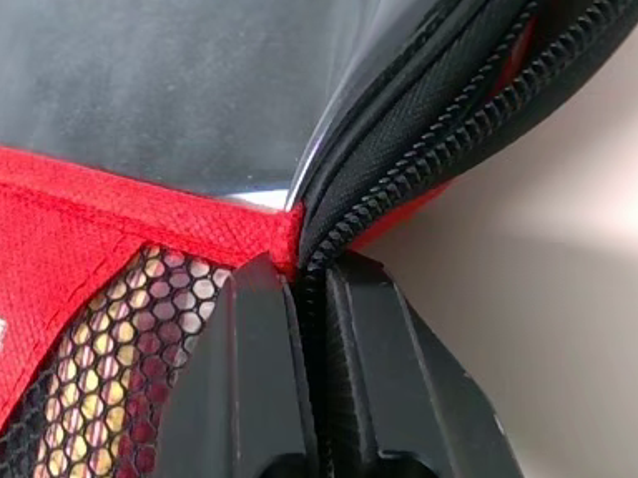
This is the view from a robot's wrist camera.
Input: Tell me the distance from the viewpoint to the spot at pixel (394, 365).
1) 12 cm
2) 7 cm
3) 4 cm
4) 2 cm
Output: 2)
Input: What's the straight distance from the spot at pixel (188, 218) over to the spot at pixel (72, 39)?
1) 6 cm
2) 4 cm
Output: 1)
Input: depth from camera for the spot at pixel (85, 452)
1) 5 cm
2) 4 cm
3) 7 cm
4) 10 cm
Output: 4)
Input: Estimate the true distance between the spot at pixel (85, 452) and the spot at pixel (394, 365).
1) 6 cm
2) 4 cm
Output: 1)
